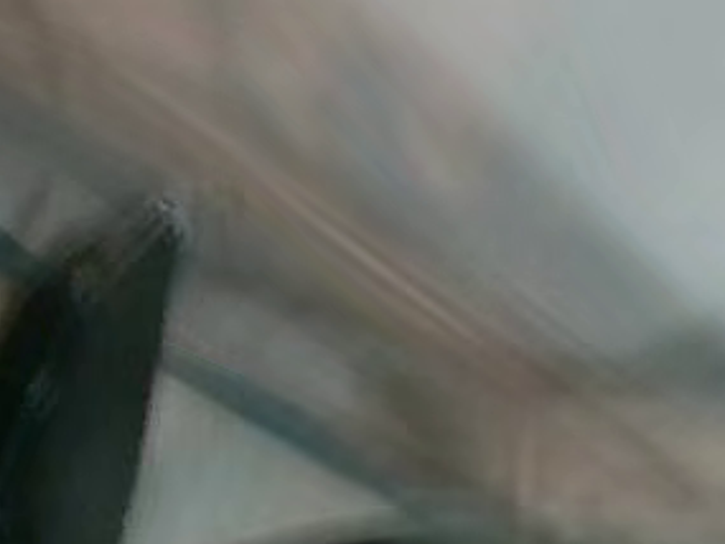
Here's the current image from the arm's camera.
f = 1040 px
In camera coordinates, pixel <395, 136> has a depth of 11.0 inches.
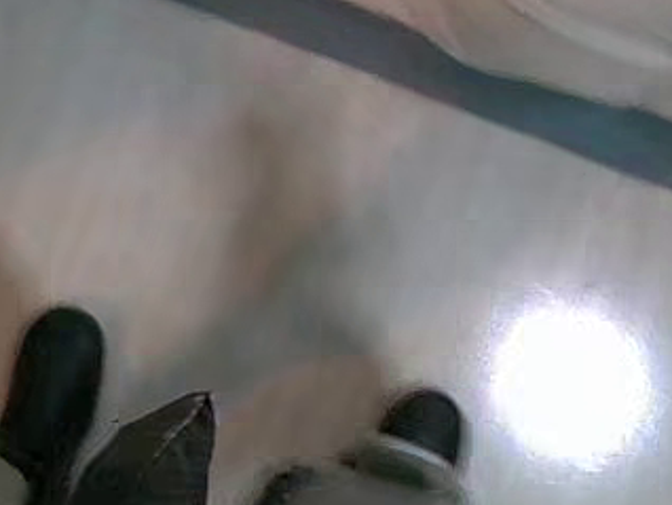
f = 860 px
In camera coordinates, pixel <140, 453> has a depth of 3.6 inches.
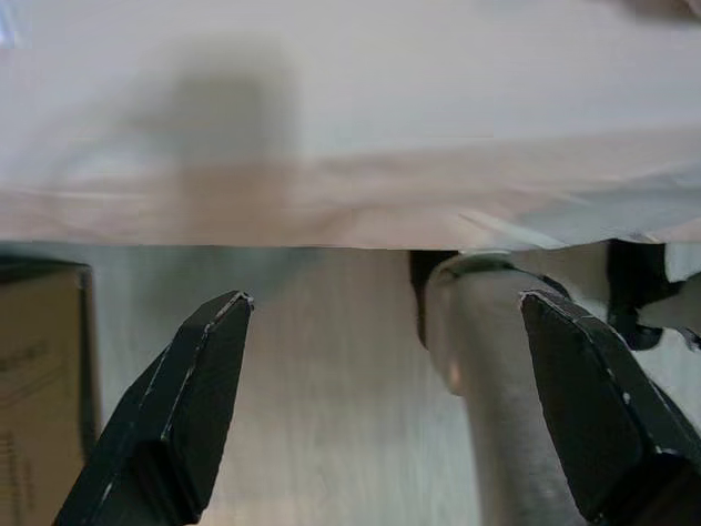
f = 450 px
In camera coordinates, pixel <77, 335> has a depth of 24.8 inches.
